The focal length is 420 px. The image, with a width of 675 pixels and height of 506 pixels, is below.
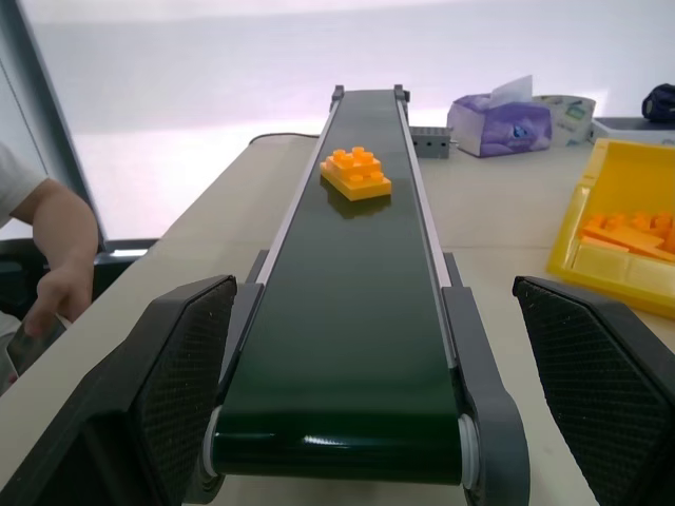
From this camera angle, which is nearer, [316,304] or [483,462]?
[483,462]

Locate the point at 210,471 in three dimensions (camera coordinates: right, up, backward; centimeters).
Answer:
(-3.8, -6.6, -12.5)

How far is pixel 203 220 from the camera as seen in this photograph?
0.447 metres

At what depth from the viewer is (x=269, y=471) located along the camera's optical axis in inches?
4.97

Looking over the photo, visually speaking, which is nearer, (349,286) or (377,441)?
(377,441)

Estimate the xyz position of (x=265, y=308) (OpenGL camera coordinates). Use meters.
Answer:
(-0.031, -0.023, -0.180)

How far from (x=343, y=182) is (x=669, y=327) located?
0.756ft

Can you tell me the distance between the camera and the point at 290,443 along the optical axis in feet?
0.414

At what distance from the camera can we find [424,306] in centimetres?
17.9

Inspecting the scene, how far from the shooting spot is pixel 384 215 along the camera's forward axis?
26.6 centimetres

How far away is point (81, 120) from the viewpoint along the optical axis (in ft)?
3.096

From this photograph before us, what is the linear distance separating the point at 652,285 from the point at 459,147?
0.405 metres

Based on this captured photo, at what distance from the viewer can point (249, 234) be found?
41.3 centimetres

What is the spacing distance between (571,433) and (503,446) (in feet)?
0.141

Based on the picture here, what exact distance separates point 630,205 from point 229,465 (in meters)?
0.410

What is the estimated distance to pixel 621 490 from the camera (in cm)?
6.6

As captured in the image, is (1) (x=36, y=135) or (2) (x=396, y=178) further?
(1) (x=36, y=135)
